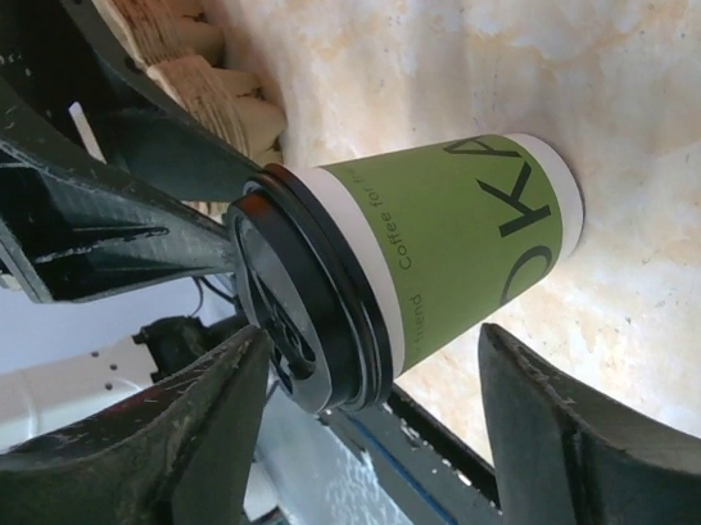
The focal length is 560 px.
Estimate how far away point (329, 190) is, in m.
0.167
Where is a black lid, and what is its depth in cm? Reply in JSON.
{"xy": [302, 284], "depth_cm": 15.9}
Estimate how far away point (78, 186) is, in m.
0.190
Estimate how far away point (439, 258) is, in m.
0.172
